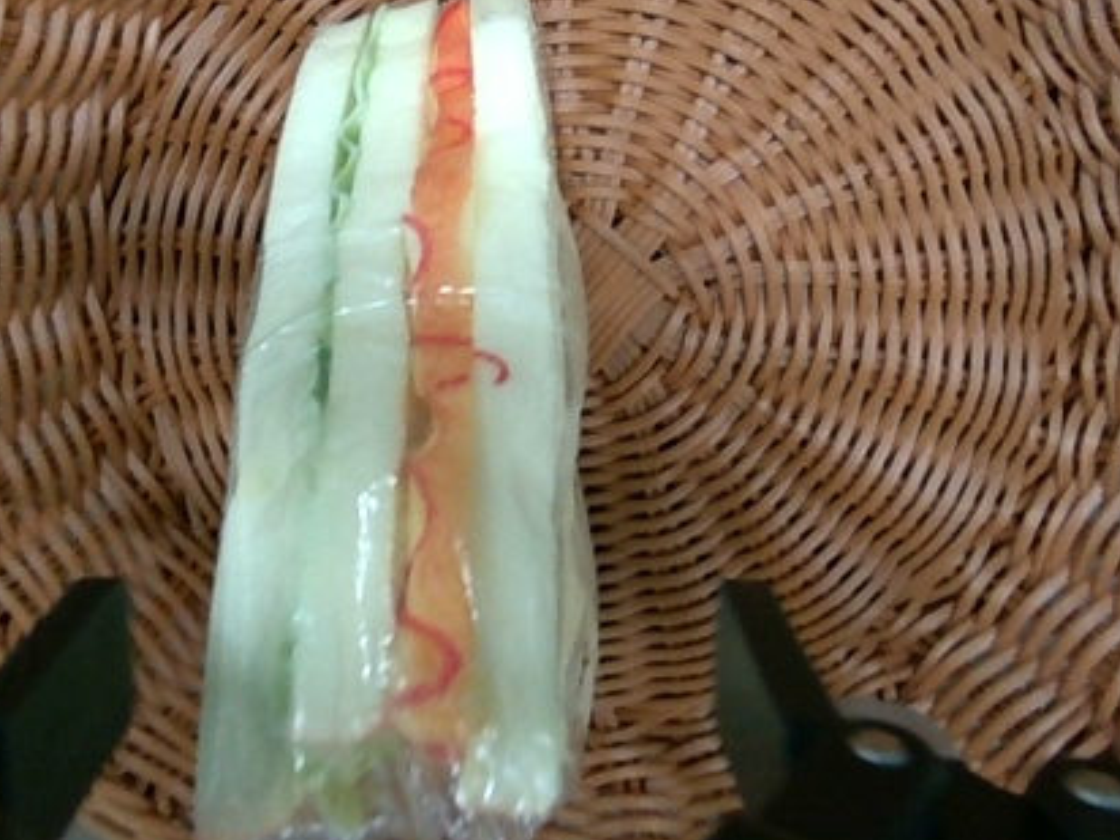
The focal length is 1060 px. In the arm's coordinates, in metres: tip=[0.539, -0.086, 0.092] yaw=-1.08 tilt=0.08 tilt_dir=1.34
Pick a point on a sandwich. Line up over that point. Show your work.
Sandwich: pixel (406, 439)
Going straight down, the gripper lands at: (432, 601)
Error right in the picture ≈ -0.002 m
Error up in the picture ≈ 0.028 m
Picture right, in the arm's axes = (cos(yaw), sin(yaw)) = (cos(-1.08), sin(-1.08)) = (0.471, -0.882)
Picture up, in the arm's axes = (-sin(yaw), cos(yaw)) = (0.882, 0.471)
Move = error right * picture right + error up * picture up = -0.002 * (0.471, -0.882) + 0.028 * (0.882, 0.471) = (0.024, 0.015) m
Goal = tip + move = (0.539, -0.086) + (0.024, 0.015) = (0.563, -0.071) m
Length of the move = sqrt(0.024^2 + 0.015^2) = 0.028 m
Lined up to begin with (within 0.02 m)? 0.028 >= 0.02, so no
